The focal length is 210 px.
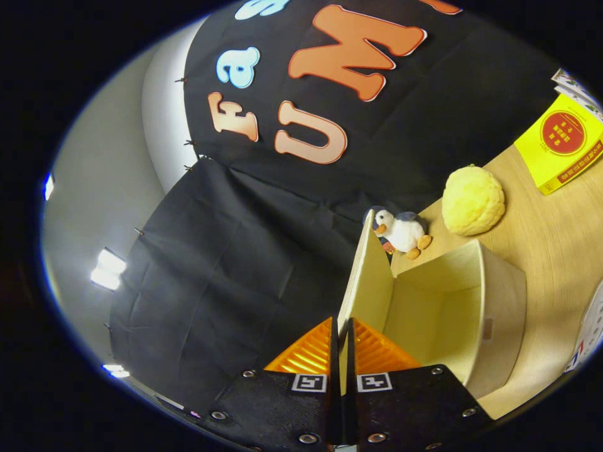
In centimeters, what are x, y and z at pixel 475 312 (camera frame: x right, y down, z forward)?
(31.5, 18.7, 24.7)

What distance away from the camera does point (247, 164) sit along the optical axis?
1.131 meters

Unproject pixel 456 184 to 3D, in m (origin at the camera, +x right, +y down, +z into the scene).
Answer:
(0.343, -0.116, 0.362)

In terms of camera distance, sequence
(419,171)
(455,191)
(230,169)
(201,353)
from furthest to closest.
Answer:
(230,169)
(201,353)
(419,171)
(455,191)

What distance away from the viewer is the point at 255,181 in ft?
3.903

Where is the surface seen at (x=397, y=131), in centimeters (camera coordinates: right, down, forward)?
(29.2, -36.0, 55.1)

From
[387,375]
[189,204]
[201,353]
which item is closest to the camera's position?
[387,375]

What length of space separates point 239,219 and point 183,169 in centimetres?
91.3

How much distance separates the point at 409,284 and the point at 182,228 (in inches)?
43.75

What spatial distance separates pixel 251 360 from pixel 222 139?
1303 millimetres

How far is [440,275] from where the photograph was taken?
307 mm

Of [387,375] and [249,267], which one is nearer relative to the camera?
[387,375]

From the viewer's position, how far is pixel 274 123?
0.758m

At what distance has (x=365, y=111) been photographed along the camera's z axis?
0.539 m

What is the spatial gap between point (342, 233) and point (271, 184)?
0.525m

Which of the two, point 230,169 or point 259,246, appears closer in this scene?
point 259,246

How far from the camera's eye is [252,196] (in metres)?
1.199

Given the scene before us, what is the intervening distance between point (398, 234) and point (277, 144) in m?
0.680

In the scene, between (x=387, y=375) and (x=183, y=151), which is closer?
(x=387, y=375)

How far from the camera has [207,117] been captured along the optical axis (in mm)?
859

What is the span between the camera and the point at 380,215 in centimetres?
57.4

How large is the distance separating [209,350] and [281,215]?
928mm

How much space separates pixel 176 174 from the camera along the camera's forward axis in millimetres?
1566
